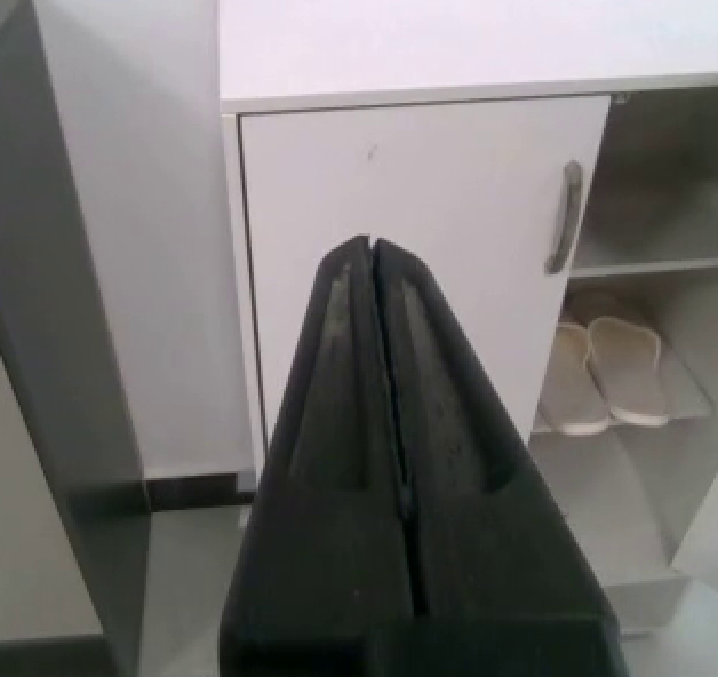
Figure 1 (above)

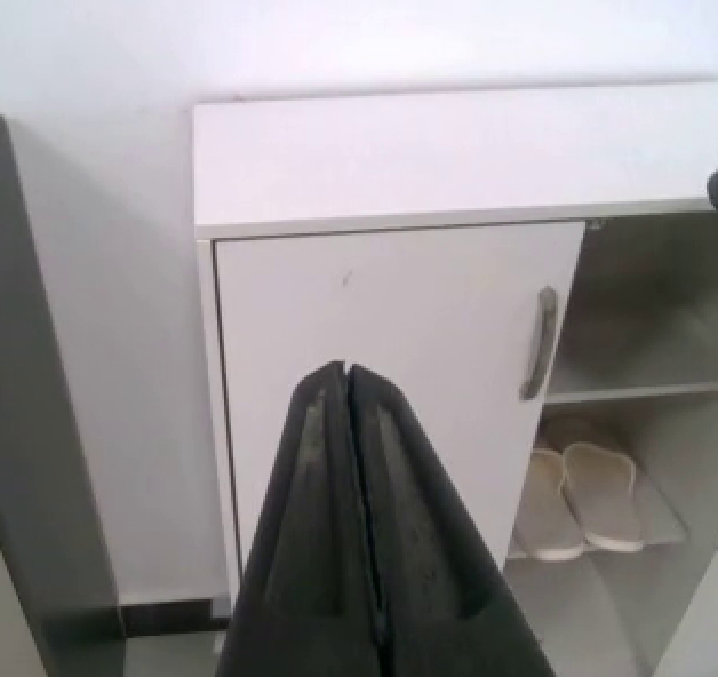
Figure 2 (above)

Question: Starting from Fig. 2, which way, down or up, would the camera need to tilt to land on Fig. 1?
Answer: Down.

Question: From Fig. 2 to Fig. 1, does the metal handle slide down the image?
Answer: No.

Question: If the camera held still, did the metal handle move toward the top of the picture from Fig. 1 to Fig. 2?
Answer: No.

